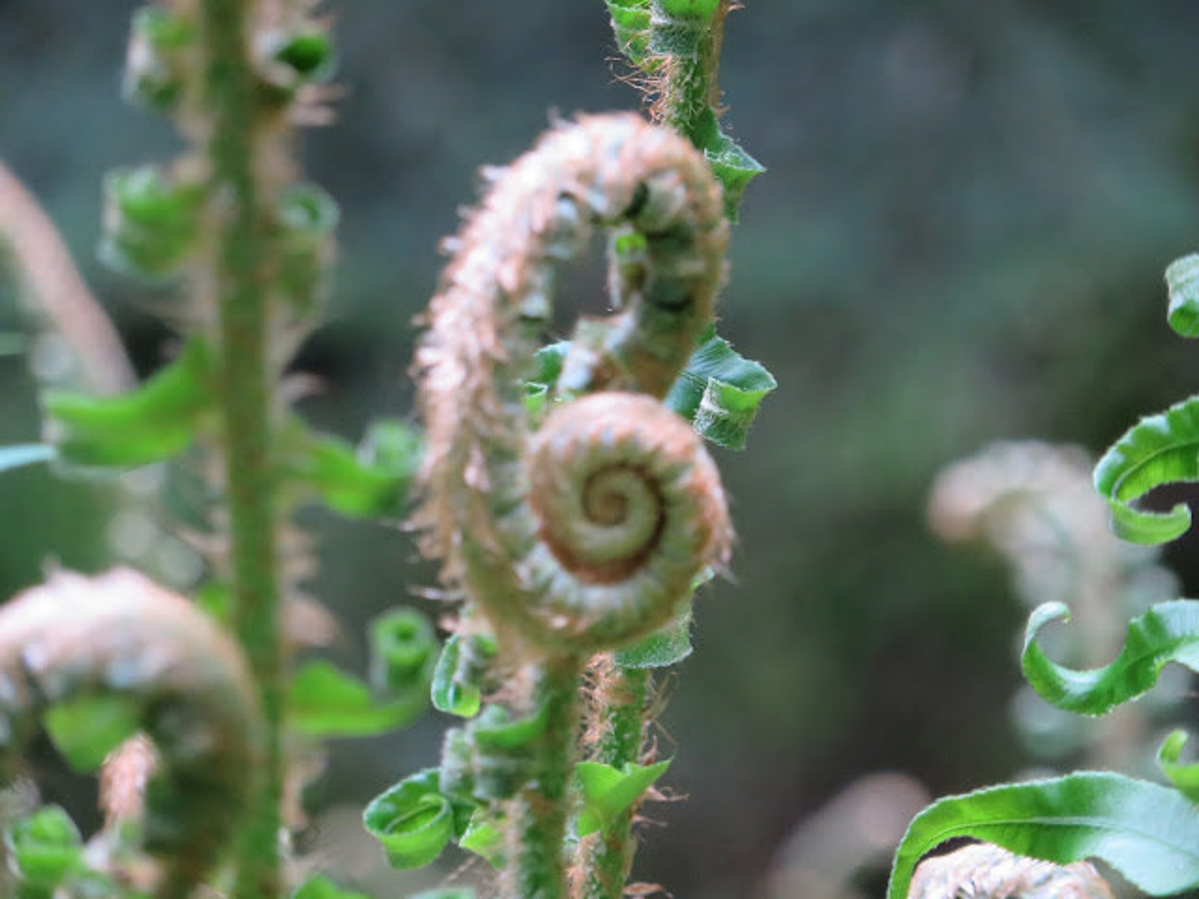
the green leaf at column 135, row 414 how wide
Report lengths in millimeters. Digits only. 8
